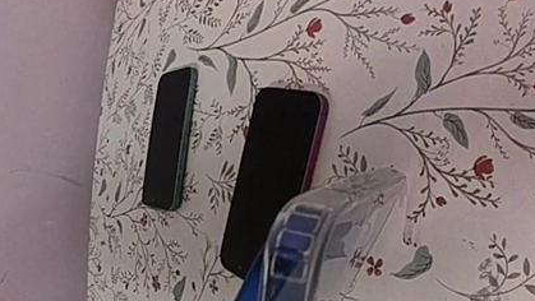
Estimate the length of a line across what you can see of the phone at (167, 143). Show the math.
Physical span ≈ 14.6 cm
Endpoints: (159, 208), (178, 69)
Span in the image = √((178 − 159)² + (208 − 69)²) = 140 px
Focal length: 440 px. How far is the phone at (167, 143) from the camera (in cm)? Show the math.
Distance = focal length × physical span / span in the image = 440 × 14.6 / 140 = 45.9 cm
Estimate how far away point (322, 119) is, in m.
0.286
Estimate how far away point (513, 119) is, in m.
0.192
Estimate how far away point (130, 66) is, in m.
0.550
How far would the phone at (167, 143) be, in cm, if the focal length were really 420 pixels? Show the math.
Distance = focal length × physical span / span in the image = 420 × 14.6 / 140 = 43.8 cm
